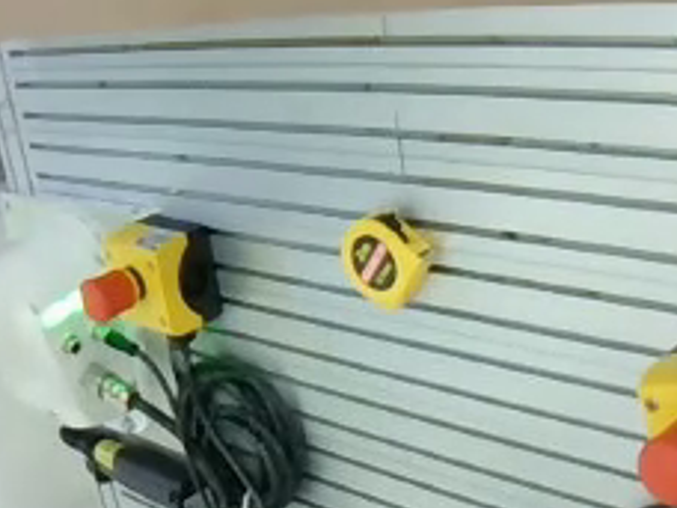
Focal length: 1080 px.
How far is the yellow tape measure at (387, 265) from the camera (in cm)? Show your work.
Real span ~ 6.3 cm
Opposite edges: (387, 215), (387, 307)
Span in the image = 307 - 215 = 92 px
Depth = focal length * real span / span in the image = 1080 * 6.3 / 92 = 74.0 cm
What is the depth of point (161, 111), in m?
0.844
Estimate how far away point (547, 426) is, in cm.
69.9
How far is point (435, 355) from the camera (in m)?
0.745
